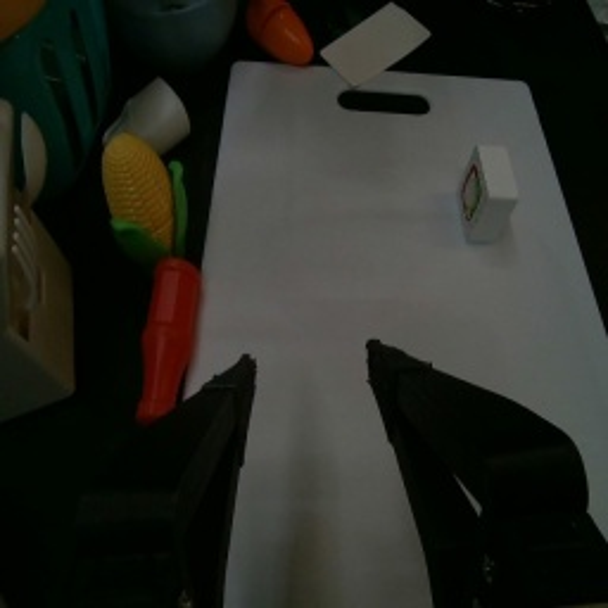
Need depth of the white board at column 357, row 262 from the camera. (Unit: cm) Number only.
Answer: 25.2
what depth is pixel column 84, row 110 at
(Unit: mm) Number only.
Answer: 248
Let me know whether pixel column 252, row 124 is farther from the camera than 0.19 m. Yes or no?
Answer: yes
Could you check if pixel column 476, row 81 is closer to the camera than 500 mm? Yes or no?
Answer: yes
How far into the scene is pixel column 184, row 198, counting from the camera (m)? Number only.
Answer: 0.239
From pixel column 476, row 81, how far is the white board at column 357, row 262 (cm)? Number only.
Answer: 18.2
